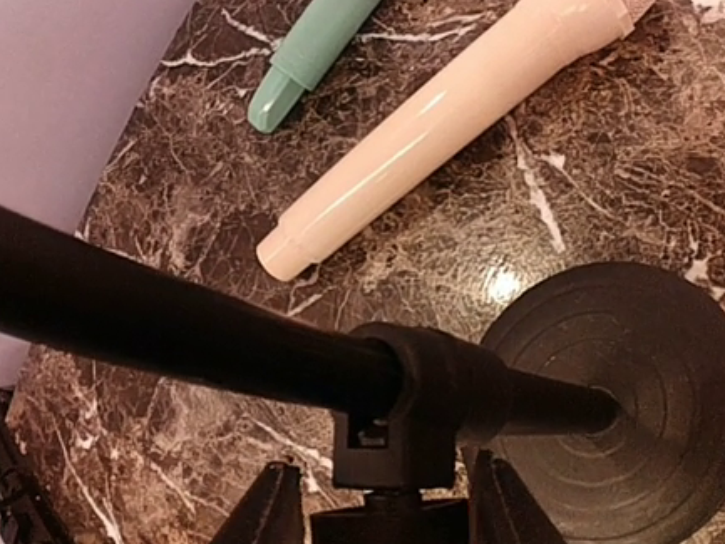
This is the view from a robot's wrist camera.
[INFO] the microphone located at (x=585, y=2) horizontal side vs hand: right
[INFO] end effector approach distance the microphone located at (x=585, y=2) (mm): 170
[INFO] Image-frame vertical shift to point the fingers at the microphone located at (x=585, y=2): up
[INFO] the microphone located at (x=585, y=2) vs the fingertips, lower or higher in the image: higher
